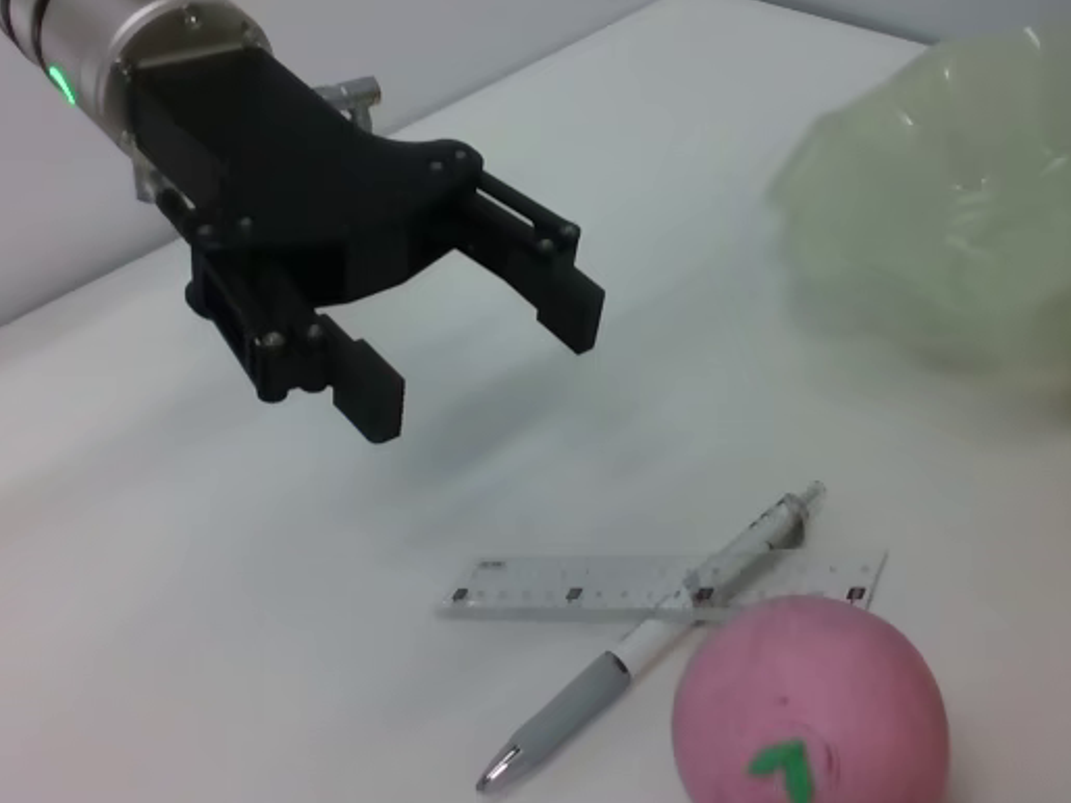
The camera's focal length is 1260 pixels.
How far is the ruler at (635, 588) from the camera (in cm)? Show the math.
Actual size ≈ 15.3 cm
Opposite edges: (447, 592), (876, 584)
Size in the image = √((876 − 447)² + (592 − 584)²) = 429 px
Distance from the camera = focal length × actual size ÷ size in the image = 1260 × 15.3 ÷ 429 = 44.9 cm
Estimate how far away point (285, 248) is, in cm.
33.5
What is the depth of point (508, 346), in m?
0.583
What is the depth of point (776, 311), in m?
0.533
